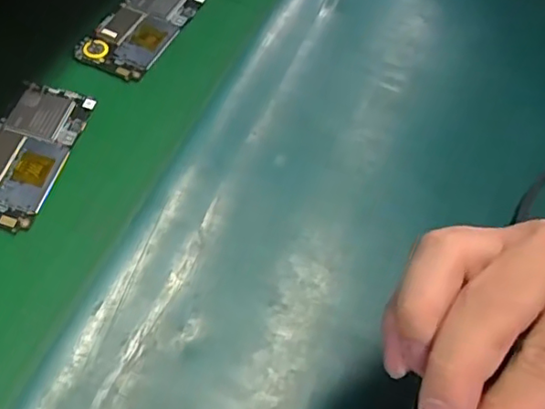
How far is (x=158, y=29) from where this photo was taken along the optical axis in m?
0.472

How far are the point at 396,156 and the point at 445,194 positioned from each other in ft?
0.138

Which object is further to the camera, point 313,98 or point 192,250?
point 313,98

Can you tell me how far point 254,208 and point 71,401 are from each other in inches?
6.52

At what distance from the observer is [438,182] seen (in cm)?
44.1

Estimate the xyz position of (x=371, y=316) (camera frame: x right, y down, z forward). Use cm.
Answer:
(5.4, 6.5, 36.7)

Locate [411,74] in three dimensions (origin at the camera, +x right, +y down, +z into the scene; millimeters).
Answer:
(106, -105, 492)

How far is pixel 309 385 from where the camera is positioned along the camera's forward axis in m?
0.335

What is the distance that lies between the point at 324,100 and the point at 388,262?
0.456 ft

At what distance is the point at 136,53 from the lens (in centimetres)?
45.5

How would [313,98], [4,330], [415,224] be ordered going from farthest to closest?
[313,98] > [415,224] > [4,330]

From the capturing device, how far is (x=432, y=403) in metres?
0.228

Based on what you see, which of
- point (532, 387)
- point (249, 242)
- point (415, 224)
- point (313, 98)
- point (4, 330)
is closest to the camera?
point (532, 387)

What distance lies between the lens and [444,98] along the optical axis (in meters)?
0.487

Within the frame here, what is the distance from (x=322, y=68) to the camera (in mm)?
475

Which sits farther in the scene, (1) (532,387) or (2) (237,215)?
(2) (237,215)

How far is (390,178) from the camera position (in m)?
0.433

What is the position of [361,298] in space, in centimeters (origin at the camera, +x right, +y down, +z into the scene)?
(5.0, 5.5, 37.2)

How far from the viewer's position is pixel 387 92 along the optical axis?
1.567ft

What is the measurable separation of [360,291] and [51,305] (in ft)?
0.619

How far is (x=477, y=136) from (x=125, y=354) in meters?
0.309

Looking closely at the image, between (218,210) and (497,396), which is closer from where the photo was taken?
(497,396)

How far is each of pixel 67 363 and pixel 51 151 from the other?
6.13 inches
